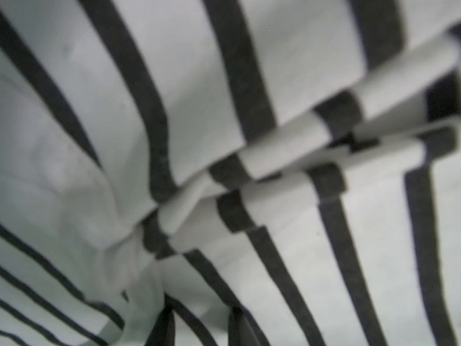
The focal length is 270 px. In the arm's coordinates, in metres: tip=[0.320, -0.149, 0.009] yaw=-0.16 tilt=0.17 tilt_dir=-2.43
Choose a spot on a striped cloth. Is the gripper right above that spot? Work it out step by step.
Striped cloth: pixel (189, 49)
Going straight down, the gripper lands at: (195, 311)
Gap right in the picture ≈ -0.002 m
Gap up in the picture ≈ 0.083 m
Picture right, in the arm's axes = (cos(yaw), sin(yaw)) = (cos(-0.16), sin(-0.16)) = (0.987, -0.159)
Picture up, in the arm's axes = (-sin(yaw), cos(yaw)) = (0.159, 0.987)
Move = gap right × picture right + gap up × picture up = -0.002 × (0.987, -0.159) + 0.083 × (0.159, 0.987) = (0.011, 0.082) m
Goal = tip + move = (0.320, -0.149) + (0.011, 0.082) = (0.331, -0.067) m
Length of the move = √(0.011² + 0.082²) = 0.083 m
Lined up (within 0.02 m)? 0.083 ≥ 0.02, so no
